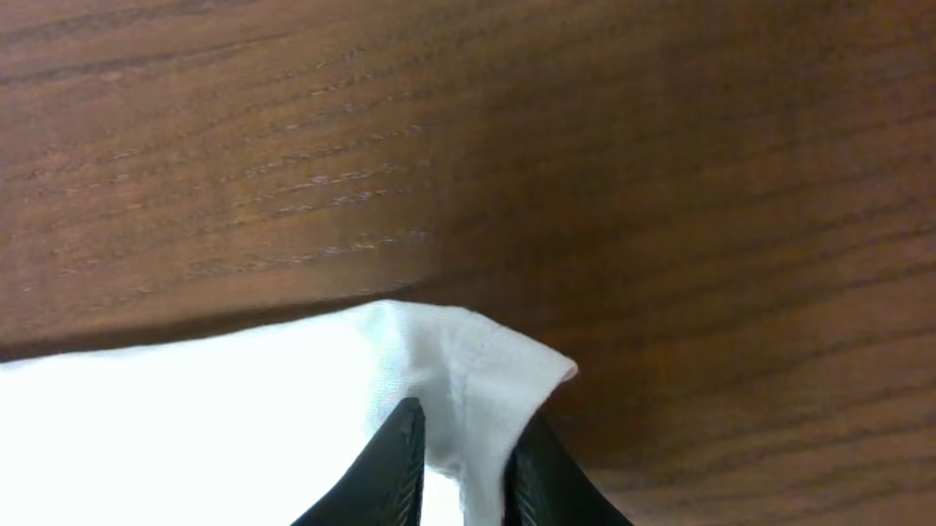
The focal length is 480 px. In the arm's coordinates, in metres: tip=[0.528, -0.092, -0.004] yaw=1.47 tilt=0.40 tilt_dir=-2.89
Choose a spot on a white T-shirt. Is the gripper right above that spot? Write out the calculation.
White T-shirt: at (221, 425)
Spot straight below the gripper: (465, 427)
Gap right in the picture ≈ -0.058 m
Gap up in the picture ≈ -0.005 m
Picture right, in the arm's axes = (cos(yaw), sin(yaw)) = (cos(1.47), sin(1.47)) = (0.101, 0.995)
Picture up, in the arm's axes = (-sin(yaw), cos(yaw)) = (-0.995, 0.101)
Move = gap right * picture right + gap up * picture up = -0.058 * (0.101, 0.995) + (-0.005) * (-0.995, 0.101) = (-0.001, -0.058) m
Target = tip + move = (0.528, -0.092) + (-0.001, -0.058) = (0.527, -0.150) m
Distance to move = sqrt((-0.001)^2 + (-0.058)^2) = 0.058 m
Lined up (within 0.02 m)? 0.058 >= 0.02, so no
